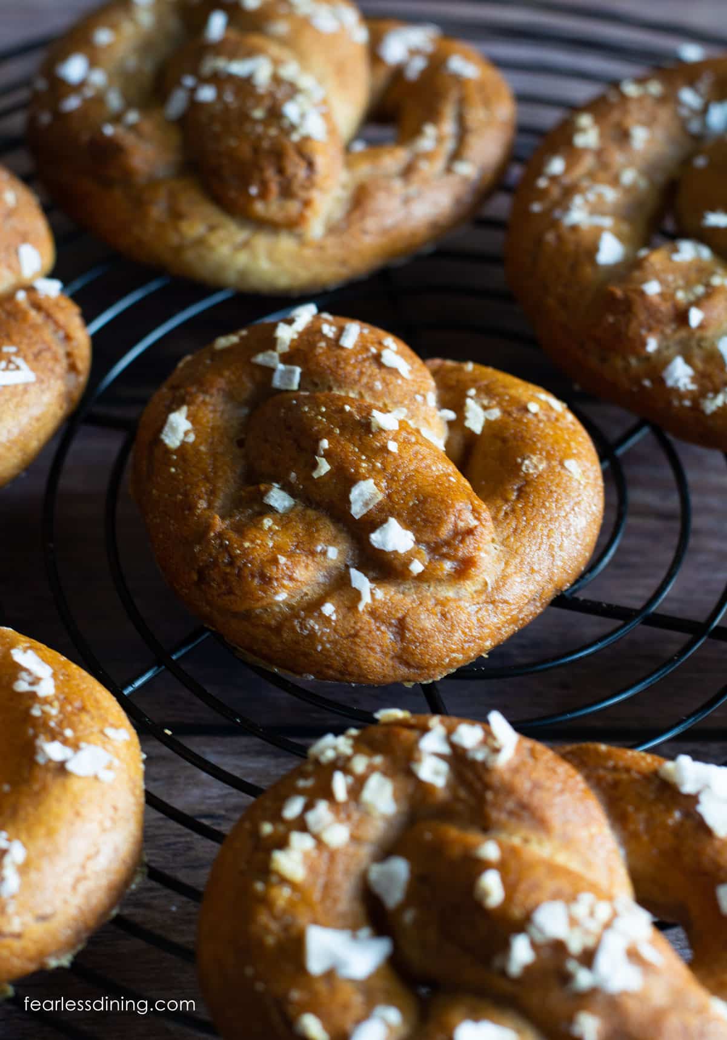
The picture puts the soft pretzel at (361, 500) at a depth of 31.3 cm.
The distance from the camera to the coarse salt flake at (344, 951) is 26.3 cm.
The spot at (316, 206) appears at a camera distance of 37.6 cm.
